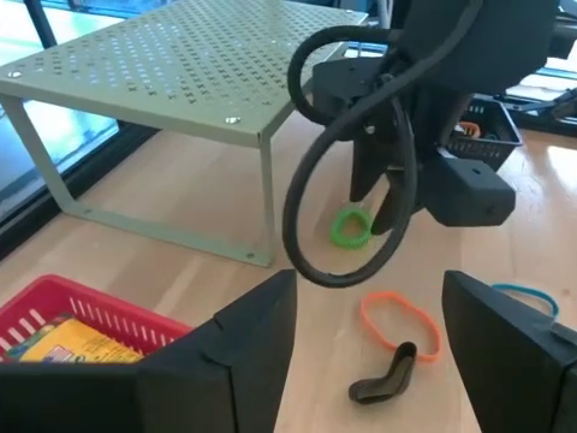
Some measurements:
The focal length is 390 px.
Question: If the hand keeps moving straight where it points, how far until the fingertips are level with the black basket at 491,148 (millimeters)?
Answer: 337 millimetres

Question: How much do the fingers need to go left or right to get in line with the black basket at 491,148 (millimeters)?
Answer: 165 millimetres to the right

